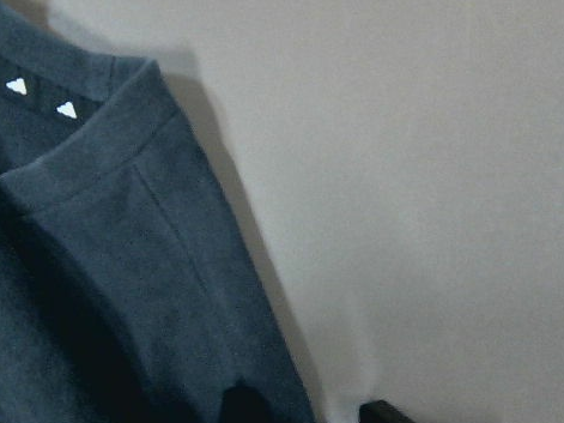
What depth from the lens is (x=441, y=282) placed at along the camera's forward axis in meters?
0.138

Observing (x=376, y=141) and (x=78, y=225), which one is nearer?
(x=376, y=141)

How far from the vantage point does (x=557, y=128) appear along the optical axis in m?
0.136

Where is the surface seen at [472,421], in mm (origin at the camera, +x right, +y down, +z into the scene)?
(45, 50, 132)

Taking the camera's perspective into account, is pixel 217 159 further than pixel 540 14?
Yes

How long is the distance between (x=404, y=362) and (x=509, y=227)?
0.042 metres

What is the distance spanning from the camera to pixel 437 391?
0.135 meters

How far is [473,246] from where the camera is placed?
137 millimetres

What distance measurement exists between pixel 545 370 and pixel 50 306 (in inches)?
5.30

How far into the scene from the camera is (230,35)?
16.6cm

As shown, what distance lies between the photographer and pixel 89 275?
0.553 ft

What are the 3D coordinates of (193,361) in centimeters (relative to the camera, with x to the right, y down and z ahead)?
(-2.5, 4.3, 15.8)

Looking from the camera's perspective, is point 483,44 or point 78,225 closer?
point 483,44

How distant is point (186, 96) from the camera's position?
169mm

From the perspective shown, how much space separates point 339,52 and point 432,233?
2.23 inches

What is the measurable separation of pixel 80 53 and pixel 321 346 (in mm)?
117

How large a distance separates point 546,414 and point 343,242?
6.1 cm

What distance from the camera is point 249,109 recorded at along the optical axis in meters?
0.161

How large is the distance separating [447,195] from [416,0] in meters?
0.054

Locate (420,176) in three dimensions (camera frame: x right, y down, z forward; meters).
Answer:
(0.036, -0.009, 0.144)

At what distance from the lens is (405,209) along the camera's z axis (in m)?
0.143
